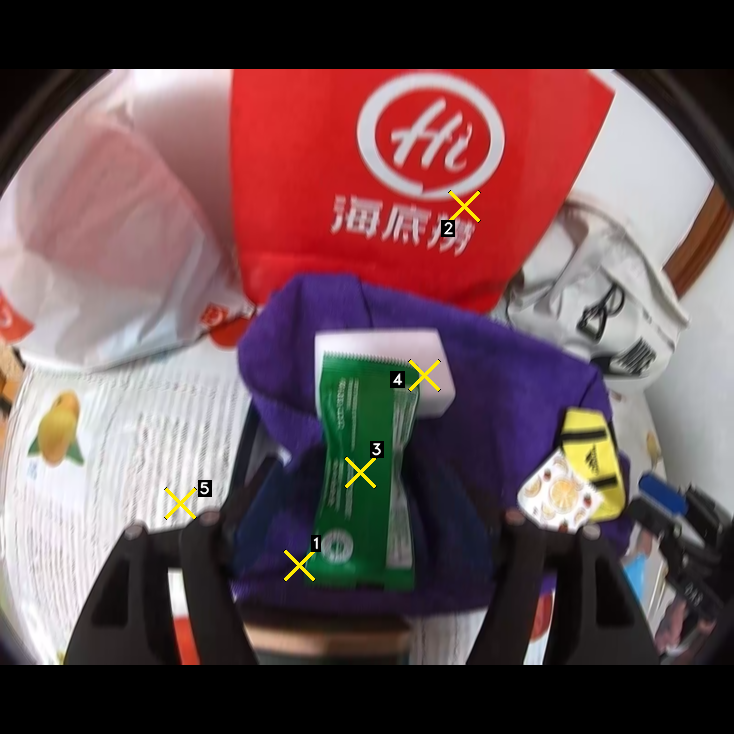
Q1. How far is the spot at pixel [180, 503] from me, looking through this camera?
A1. 5.4 inches.

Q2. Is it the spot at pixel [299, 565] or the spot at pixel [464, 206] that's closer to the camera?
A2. The spot at pixel [299, 565].

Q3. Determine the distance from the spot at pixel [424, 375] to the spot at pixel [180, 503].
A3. 6.7 inches.

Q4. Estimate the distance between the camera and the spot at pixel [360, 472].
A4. 5.3 inches.

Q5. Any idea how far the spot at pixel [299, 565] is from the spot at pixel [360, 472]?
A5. 2.4 inches.

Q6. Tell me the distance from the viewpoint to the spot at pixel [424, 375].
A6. 6.4 inches.

